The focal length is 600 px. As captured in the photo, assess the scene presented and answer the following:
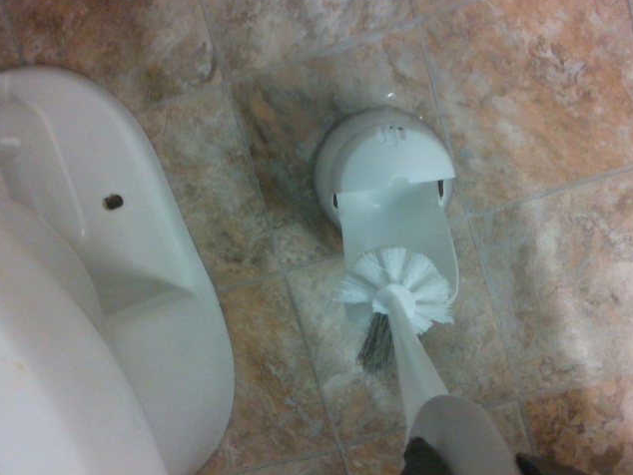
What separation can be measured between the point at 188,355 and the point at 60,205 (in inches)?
7.82

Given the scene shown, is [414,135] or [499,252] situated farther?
[499,252]

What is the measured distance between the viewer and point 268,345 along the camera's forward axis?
2.102 feet

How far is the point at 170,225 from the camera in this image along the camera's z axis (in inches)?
24.07

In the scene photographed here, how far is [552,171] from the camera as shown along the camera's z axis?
59.9 cm

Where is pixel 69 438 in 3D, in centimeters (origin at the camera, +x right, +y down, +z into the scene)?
(-10.9, 8.9, 27.1)

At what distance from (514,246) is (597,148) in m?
0.123

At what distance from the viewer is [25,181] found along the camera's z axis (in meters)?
0.592

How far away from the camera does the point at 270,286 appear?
0.632m

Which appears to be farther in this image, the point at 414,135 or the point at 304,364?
the point at 304,364

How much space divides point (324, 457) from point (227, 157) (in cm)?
33.5

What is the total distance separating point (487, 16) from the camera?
0.583 metres

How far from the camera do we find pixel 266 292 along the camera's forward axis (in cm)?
63.3

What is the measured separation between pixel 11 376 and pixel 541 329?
0.507m

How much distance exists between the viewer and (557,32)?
1.909 ft

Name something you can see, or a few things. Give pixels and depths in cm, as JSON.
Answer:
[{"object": "small white brush holder", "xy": [387, 167], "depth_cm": 43.1}]

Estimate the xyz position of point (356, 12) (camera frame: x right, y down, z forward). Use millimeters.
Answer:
(39, -220, 591)
